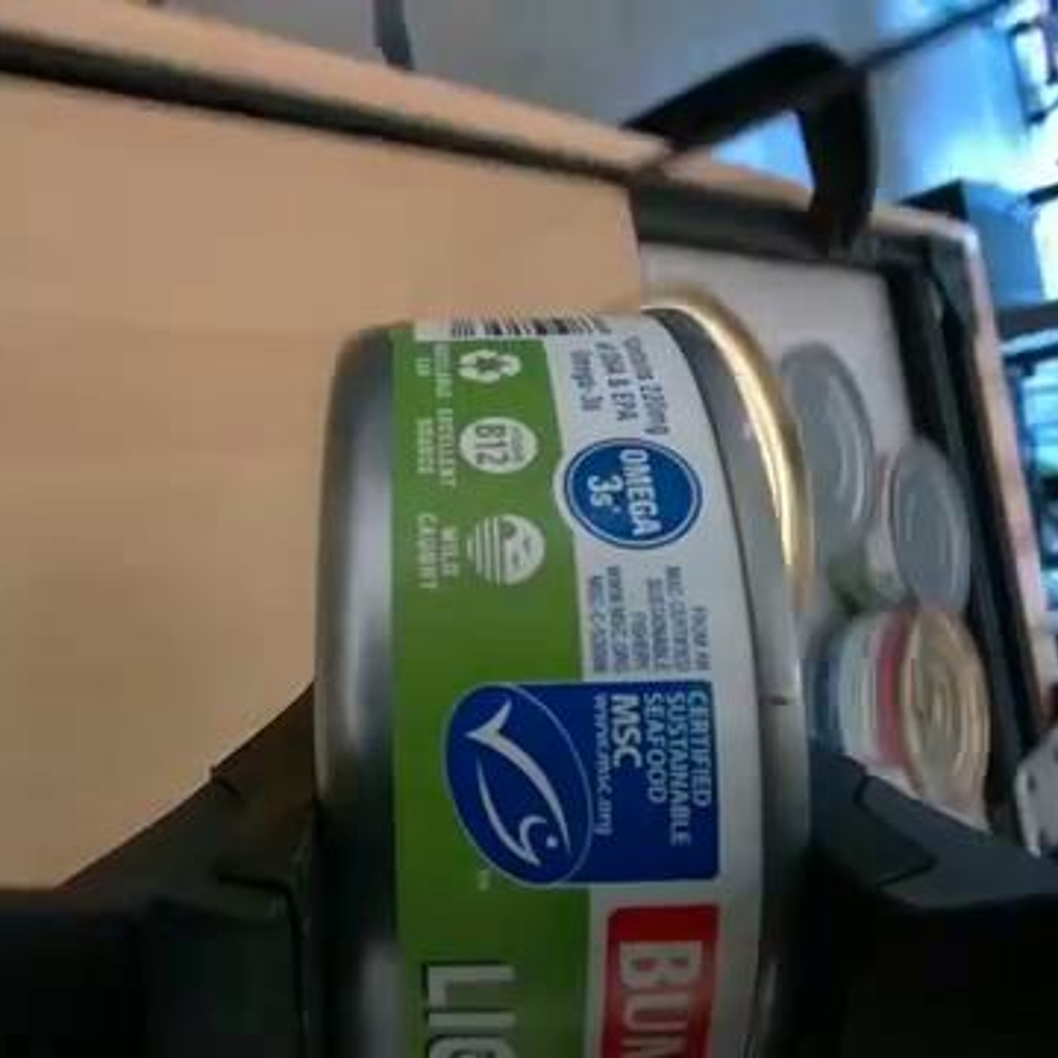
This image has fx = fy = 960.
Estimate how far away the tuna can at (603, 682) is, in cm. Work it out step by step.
Real size ≈ 3.4 cm
Endpoints: (318, 686), (797, 680)
Size in the image = √((797 − 318)² + (686 − 680)²) = 479 px
Distance from the camera = focal length × real size / size in the image = 960 × 3.4 / 479 = 6.8 cm
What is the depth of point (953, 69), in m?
2.929
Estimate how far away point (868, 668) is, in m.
0.384
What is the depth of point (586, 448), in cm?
7.4
